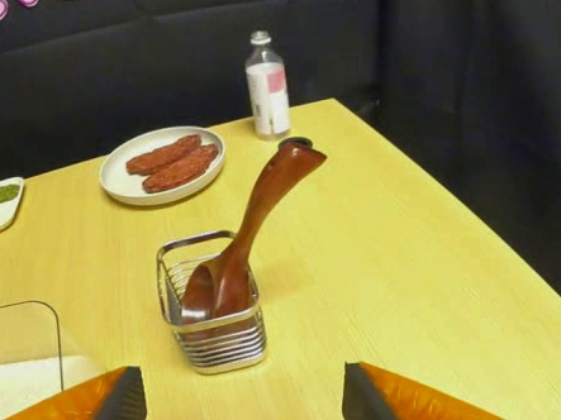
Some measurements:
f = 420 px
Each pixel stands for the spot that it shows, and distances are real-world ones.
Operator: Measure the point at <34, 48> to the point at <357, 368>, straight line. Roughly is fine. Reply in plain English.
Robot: The point at <34, 48> and the point at <357, 368> sit about 30 in from each other.
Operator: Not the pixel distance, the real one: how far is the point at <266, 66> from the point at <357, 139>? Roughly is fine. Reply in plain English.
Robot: Going straight from the point at <266, 66> to the point at <357, 139> covers 7 in.
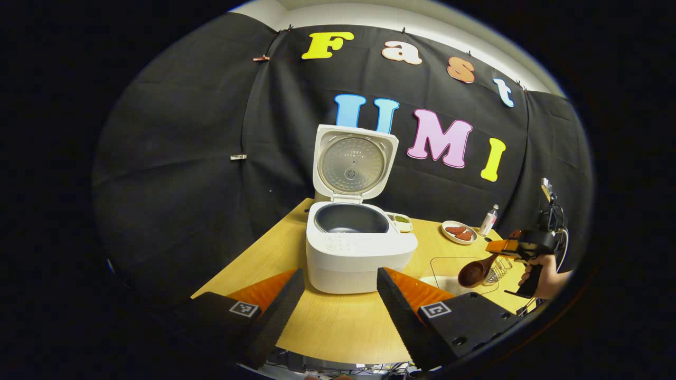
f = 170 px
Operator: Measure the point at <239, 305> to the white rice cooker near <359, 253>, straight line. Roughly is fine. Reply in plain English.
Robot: The point at <239, 305> and the white rice cooker near <359, 253> sit about 9 in from each other.
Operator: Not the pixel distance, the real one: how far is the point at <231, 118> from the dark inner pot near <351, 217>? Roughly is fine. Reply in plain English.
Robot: Going straight from the point at <231, 118> to the dark inner pot near <351, 217> covers 32 in.
